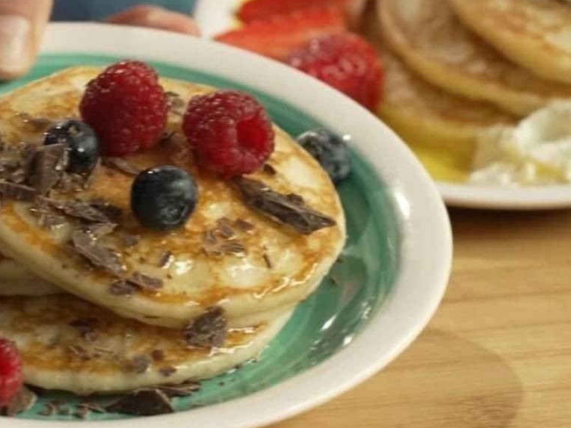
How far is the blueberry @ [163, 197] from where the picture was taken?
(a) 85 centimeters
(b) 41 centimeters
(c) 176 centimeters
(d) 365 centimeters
b
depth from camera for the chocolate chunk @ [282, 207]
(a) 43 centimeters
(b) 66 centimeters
a
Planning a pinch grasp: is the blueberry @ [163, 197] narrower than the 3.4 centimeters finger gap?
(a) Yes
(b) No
a
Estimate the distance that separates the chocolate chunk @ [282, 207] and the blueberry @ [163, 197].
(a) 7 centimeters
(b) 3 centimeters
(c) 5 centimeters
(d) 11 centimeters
b
